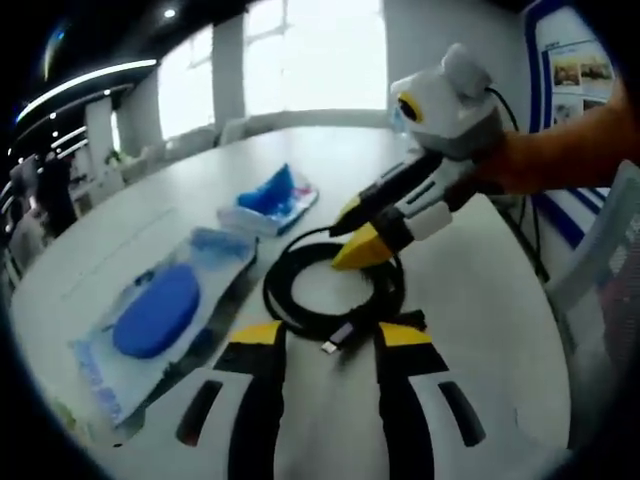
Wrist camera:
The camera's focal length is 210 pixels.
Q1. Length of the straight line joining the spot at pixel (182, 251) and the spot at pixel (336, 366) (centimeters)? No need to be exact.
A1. about 19 centimeters

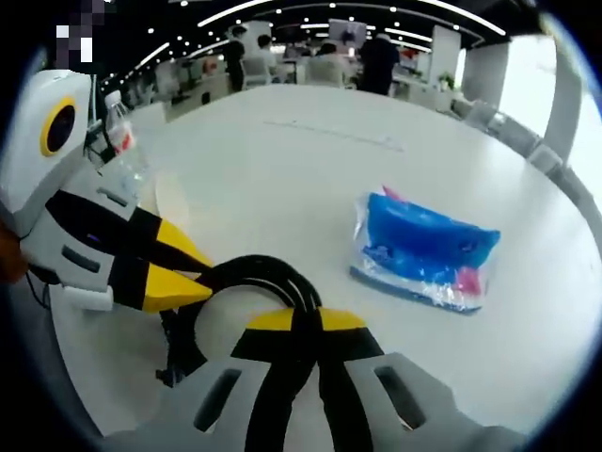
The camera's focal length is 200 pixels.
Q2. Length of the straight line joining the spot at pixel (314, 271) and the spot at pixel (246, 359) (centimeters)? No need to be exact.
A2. about 10 centimeters

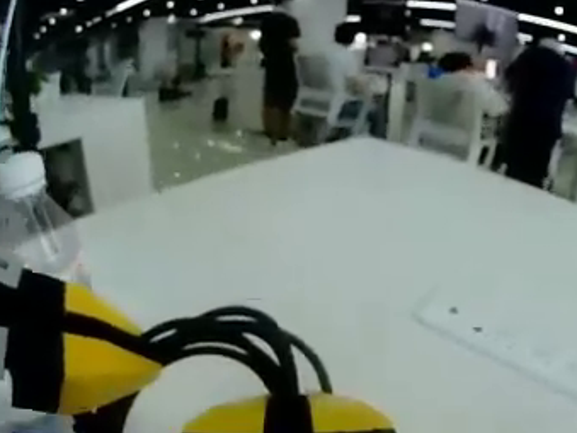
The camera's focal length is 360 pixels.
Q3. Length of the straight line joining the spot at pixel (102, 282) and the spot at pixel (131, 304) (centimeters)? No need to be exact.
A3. about 6 centimeters

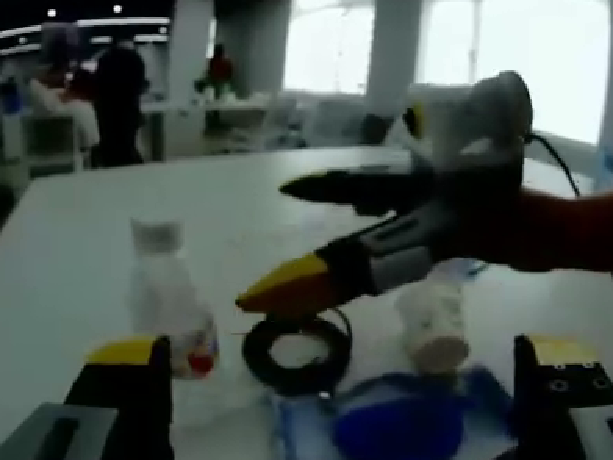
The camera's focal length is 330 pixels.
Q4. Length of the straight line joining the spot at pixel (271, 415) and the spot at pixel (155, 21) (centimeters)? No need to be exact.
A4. about 652 centimeters

